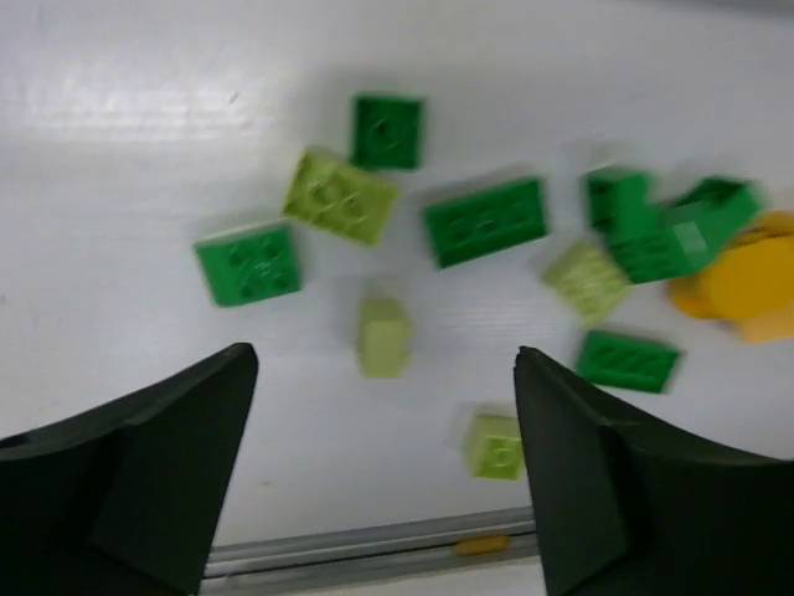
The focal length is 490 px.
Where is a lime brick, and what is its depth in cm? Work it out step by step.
Pixel: (494, 452)
Edges: (494, 416), (494, 478)
Apparent size = 478 - 416 = 62 px
True size ~ 3.7 cm
Depth = focal length * true size / apparent size = 490 * 3.7 / 62 = 29.2 cm
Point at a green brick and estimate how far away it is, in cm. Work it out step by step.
Pixel: (335, 198)
Edges: (294, 178), (387, 216)
Apparent size = sqrt((387 - 294)**2 + (216 - 178)**2) = 100 px
True size ~ 4.5 cm
Depth = focal length * true size / apparent size = 490 * 4.5 / 100 = 22.1 cm
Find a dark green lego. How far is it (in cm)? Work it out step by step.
Pixel: (486, 222)
Edges: (429, 239), (542, 205)
Apparent size = sqrt((542 - 429)**2 + (239 - 205)**2) = 118 px
True size ~ 6.1 cm
Depth = focal length * true size / apparent size = 490 * 6.1 / 118 = 25.3 cm
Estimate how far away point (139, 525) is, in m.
0.087
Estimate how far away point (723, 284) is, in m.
0.256
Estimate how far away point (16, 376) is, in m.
0.246
